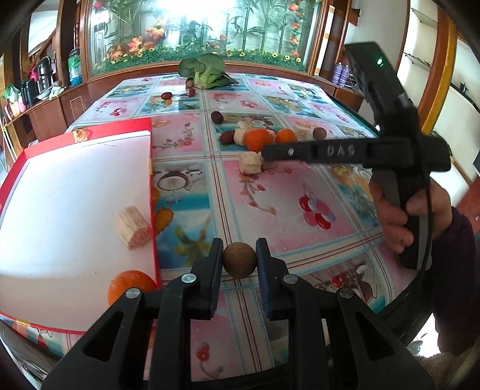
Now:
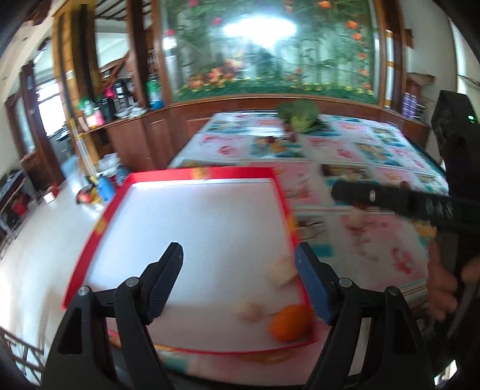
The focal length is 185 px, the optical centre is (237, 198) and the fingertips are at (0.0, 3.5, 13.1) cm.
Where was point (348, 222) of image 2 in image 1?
[236, 168]
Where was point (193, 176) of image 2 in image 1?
[74, 139]
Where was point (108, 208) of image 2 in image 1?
[2, 187]
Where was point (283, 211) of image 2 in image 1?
[151, 161]
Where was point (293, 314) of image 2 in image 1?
[124, 280]
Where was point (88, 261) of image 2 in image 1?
out of view
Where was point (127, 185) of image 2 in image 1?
[21, 161]
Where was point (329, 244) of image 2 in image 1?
[206, 193]
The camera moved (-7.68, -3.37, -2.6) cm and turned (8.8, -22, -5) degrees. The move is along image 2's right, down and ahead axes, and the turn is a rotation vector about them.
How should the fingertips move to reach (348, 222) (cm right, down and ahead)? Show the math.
Match in image 1: (236, 168)
Lens distortion: too large to triangulate
Estimated depth ≈ 22.9 cm
Right of the camera ≈ 15.8 cm
Down from the camera ≈ 3.5 cm
From the fingertips = (right, down, depth) - fingertips = (15.8, 3.5, 22.9) - (0.0, 3.5, 13.1) = (15.8, 0.0, 9.8) cm
Between the fingers? no
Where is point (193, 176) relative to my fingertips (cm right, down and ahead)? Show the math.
Match in image 1: (74, 139)
Lens distortion: too large to triangulate
Estimated depth ≈ 30.5 cm
Right of the camera ≈ -7.6 cm
Down from the camera ≈ -3.7 cm
From the fingertips = (right, down, depth) - fingertips = (-7.6, -3.7, 30.5) - (0.0, 3.5, 13.1) = (-7.6, -7.2, 17.4) cm
Between the fingers? no
